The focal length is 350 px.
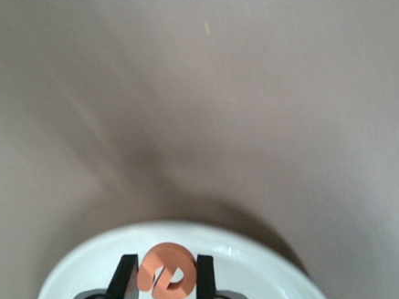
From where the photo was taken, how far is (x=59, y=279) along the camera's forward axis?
219 mm

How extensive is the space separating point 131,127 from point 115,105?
15 mm

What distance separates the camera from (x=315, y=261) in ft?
0.689

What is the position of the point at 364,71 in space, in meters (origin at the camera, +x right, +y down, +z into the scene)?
(0.082, -0.039, 0.177)

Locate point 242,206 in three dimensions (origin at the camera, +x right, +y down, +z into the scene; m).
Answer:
(0.025, 0.033, 0.207)

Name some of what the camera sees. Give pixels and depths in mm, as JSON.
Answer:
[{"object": "beige plate", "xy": [281, 294], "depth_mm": 212}]

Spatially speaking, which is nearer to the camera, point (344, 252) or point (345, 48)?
point (345, 48)

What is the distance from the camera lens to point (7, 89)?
20.7cm

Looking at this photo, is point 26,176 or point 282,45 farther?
point 26,176

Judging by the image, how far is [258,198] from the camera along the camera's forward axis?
0.204 metres

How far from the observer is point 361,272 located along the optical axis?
0.208 m

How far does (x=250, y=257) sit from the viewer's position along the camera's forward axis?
20.6 cm

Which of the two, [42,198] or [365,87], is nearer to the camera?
[365,87]

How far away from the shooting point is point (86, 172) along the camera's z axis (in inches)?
8.47

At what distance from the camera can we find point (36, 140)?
0.214 m

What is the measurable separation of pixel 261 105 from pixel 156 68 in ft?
0.197

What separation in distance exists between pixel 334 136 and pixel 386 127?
0.026m
